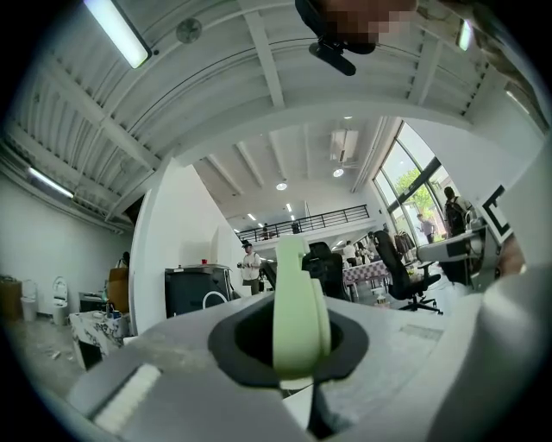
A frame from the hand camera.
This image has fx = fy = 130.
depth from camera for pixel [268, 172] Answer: The depth is 6.113m.
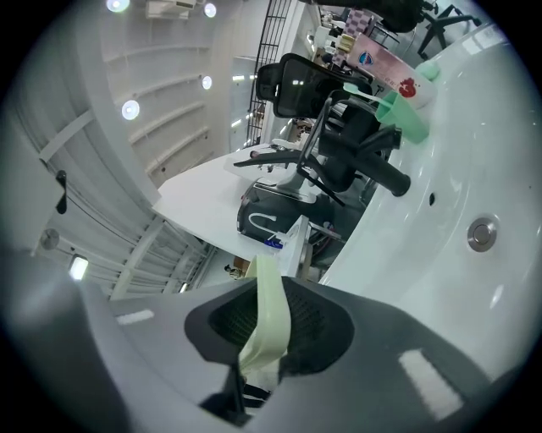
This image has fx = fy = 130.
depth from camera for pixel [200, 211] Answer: The depth is 1.707m.
